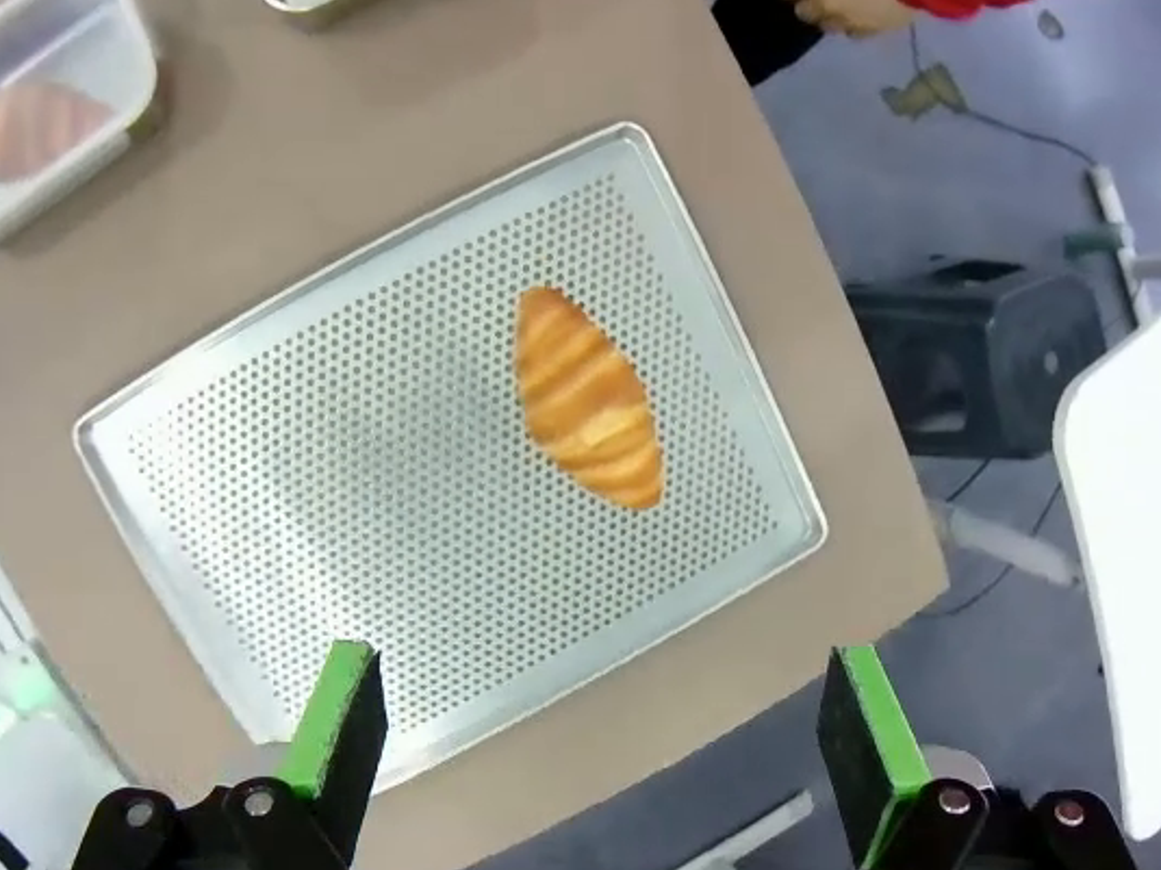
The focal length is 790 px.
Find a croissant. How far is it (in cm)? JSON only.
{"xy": [587, 393], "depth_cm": 43.6}
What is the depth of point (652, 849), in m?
1.54
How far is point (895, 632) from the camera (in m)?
1.59
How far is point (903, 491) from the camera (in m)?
0.54
